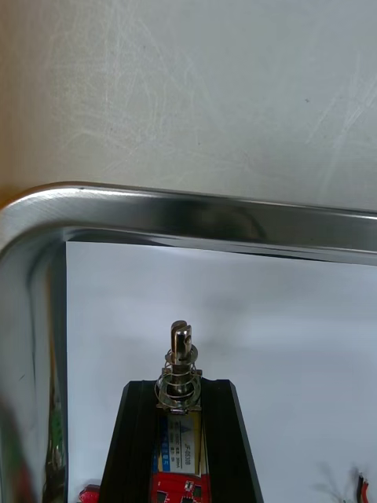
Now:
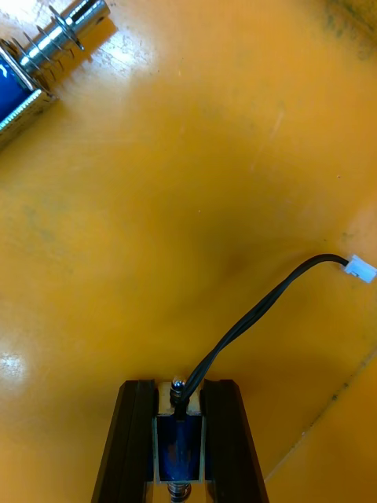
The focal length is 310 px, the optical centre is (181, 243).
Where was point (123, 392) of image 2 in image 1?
on the gripper
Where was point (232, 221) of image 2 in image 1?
out of view
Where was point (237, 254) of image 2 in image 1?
out of view
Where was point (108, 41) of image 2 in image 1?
out of view
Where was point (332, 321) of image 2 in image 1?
out of view
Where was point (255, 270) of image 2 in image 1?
out of view
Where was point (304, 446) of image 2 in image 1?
out of view
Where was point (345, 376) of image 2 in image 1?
out of view
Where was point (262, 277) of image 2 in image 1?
out of view
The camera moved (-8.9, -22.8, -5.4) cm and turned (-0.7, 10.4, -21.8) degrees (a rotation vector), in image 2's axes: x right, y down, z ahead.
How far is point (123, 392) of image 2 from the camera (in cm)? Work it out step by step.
Same point in image 1: it moves with the camera, so can't triangulate
Depth ≈ 9.5 cm
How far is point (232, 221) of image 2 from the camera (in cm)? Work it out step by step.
Same point in image 1: out of view, so can't triangulate
Depth ≈ 9.1 cm
